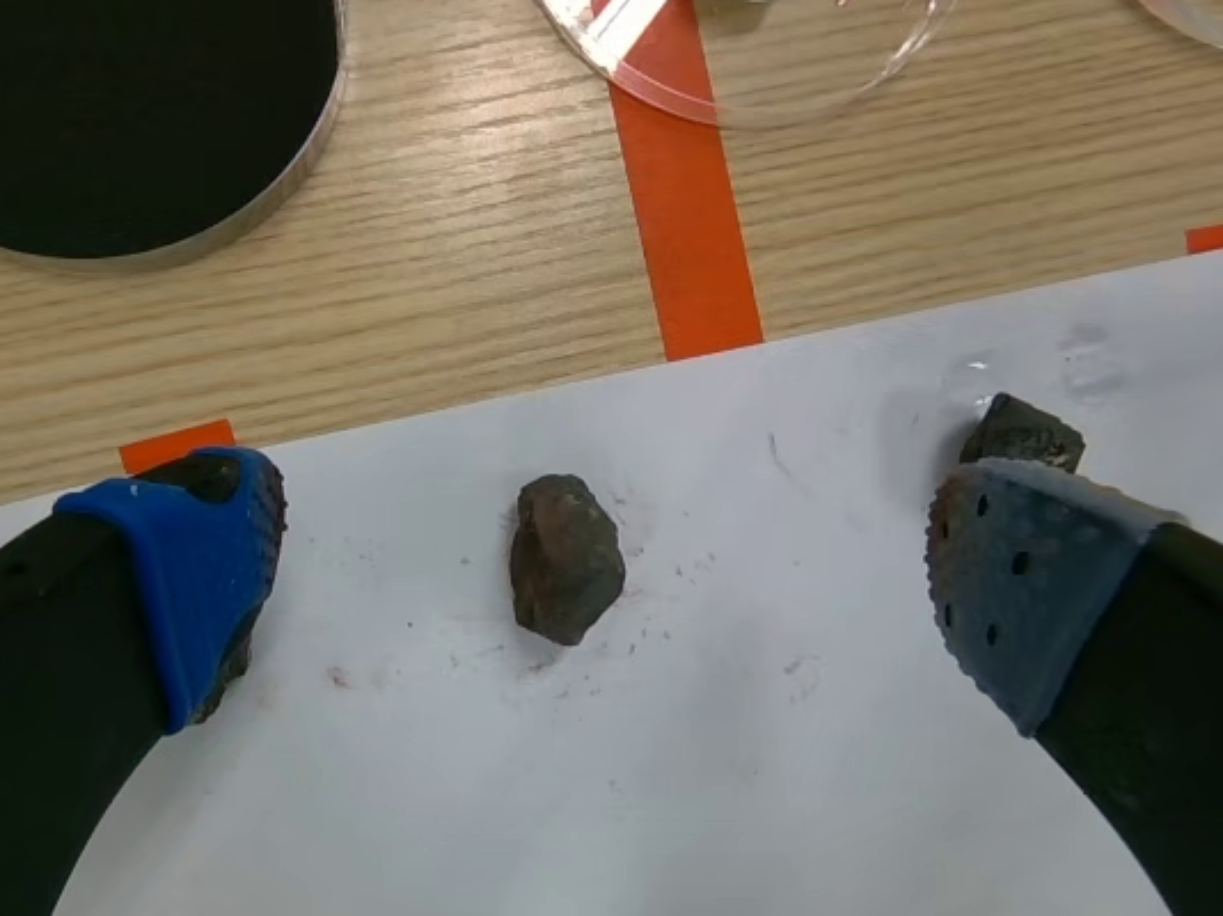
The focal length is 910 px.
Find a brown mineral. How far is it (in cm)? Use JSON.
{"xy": [569, 559], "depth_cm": 14.6}
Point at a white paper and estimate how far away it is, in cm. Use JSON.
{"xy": [681, 830], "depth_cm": 17.3}
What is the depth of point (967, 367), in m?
0.18
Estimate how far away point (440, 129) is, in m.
0.17
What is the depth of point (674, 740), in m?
0.17
